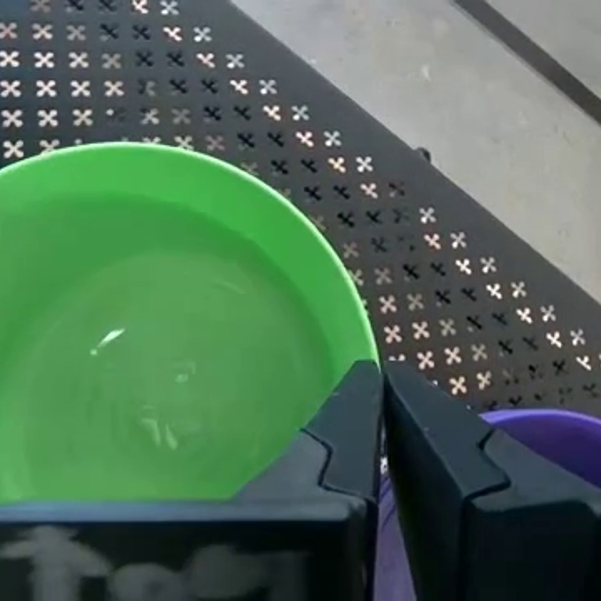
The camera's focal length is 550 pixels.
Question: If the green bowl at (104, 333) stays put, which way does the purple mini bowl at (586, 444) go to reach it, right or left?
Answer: left

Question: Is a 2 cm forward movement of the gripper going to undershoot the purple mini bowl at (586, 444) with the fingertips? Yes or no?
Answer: Yes

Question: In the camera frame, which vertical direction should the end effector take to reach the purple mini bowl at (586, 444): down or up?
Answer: down

